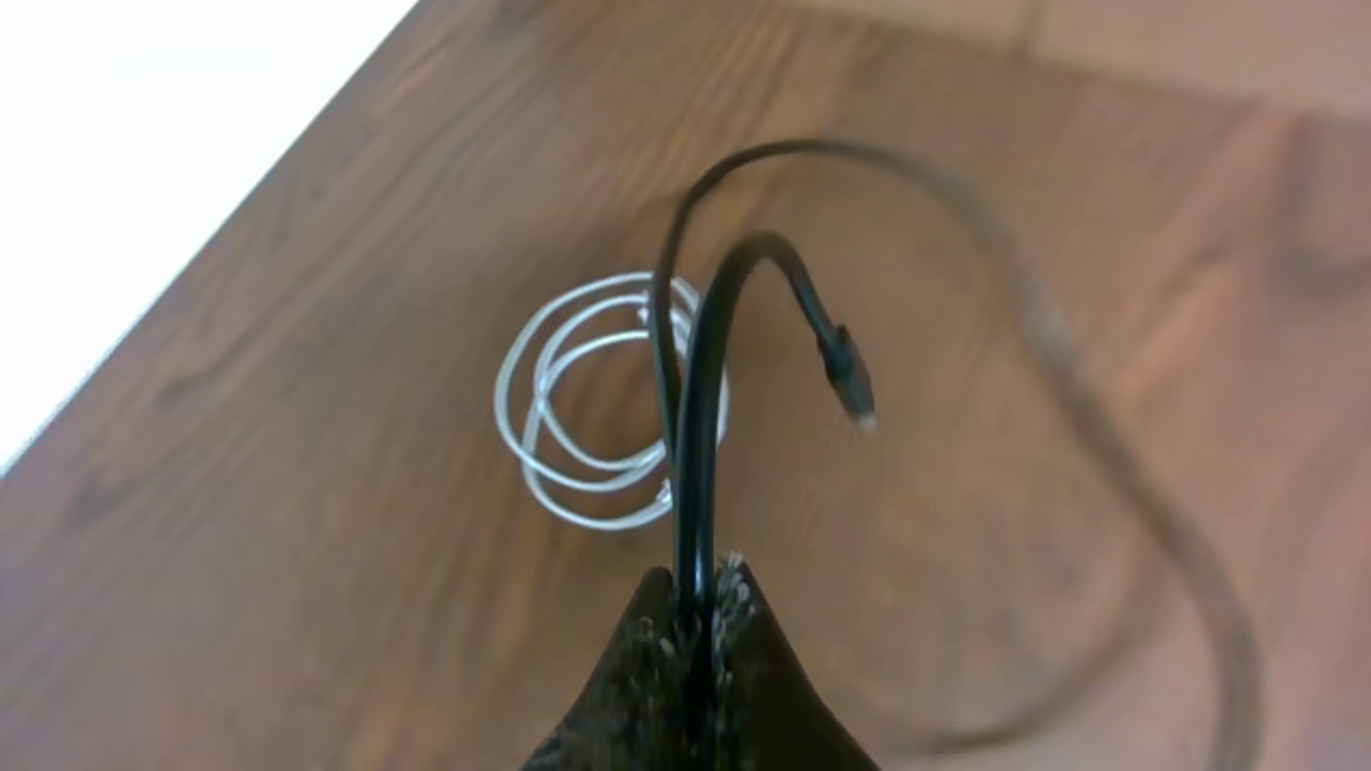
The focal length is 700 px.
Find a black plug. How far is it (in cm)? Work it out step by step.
Pixel: (845, 365)
Endpoints: (833, 341), (872, 429)
Size in the image = √((872 - 833)² + (429 - 341)²) = 96 px
Actual size ≈ 4.2 cm
Distance = focal length · actual size / size in the image = 700 · 4.2 / 96 = 30.6 cm
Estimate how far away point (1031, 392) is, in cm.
28.1
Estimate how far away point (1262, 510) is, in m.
0.243
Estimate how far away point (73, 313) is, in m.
0.413
